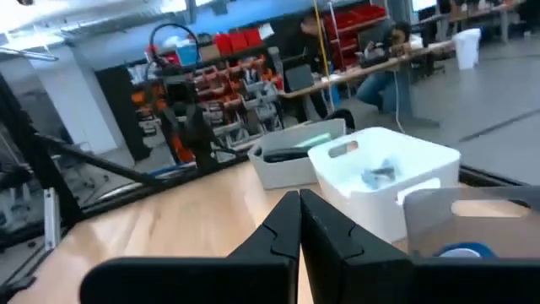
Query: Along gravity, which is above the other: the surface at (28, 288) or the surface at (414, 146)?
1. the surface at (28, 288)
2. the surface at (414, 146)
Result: 2.
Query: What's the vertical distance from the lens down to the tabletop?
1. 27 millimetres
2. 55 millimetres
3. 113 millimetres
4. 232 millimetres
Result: 4.
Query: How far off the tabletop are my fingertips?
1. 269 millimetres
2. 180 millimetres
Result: 2.
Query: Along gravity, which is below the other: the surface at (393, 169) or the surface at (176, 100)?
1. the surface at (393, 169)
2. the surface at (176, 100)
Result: 1.
